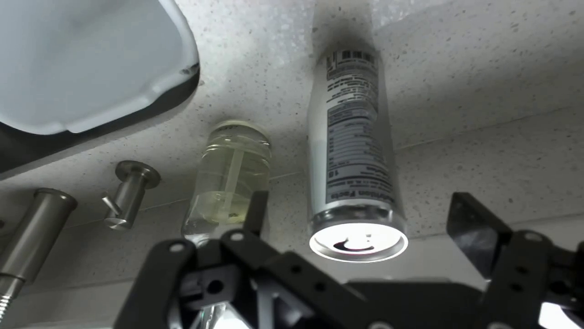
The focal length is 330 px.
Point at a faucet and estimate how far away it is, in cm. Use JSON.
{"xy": [39, 228], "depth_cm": 43.8}
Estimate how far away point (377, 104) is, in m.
0.229
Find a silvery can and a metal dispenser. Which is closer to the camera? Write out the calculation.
Silvery can: at (353, 150), depth: about 19.7 cm
Metal dispenser: at (132, 194), depth: about 39.3 cm
Compare the depths: 19.7 < 39.3
Closer to the camera: silvery can
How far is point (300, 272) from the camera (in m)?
0.090
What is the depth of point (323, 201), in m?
0.187
